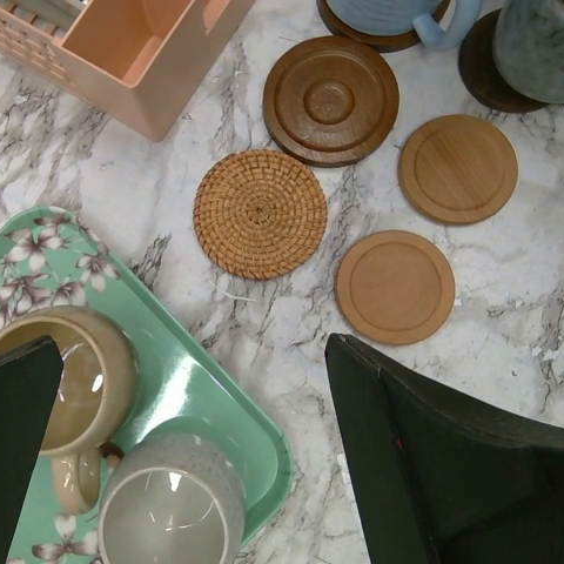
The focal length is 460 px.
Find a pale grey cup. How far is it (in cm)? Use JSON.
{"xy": [172, 505], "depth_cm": 34.4}
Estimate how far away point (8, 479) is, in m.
0.111
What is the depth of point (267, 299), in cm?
36.7
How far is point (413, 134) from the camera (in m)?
0.366
